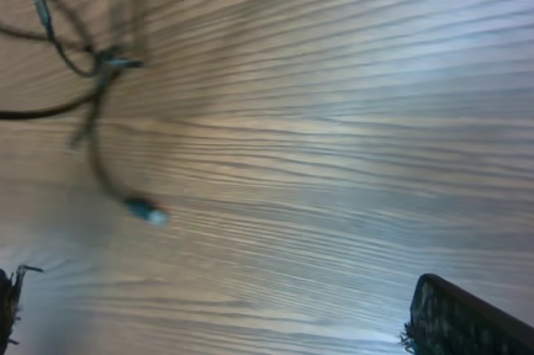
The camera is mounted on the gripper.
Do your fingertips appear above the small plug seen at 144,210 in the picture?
no
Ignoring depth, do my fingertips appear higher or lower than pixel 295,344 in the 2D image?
higher
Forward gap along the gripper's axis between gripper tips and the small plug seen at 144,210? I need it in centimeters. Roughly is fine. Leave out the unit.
27
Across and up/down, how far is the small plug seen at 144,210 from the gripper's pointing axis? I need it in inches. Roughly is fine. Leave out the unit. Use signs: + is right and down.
-3, 6
